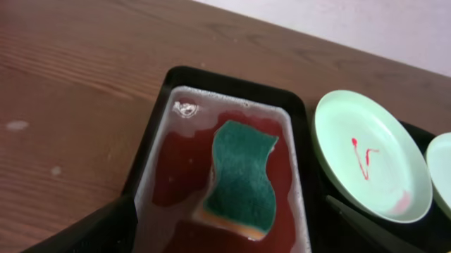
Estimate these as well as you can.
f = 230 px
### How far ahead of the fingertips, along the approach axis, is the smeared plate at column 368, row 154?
Approximately 0.196 metres.

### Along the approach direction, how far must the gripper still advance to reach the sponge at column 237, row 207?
Approximately 0.088 metres.

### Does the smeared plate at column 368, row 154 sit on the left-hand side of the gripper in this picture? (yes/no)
No.

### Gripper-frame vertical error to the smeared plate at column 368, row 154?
0.100 metres down.

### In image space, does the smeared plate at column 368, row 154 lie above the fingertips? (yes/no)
Yes.

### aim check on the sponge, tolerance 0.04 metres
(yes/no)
No.

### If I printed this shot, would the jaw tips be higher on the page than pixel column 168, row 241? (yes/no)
Yes.

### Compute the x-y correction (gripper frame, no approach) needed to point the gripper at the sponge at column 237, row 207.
0.010 metres right and 0.090 metres down.

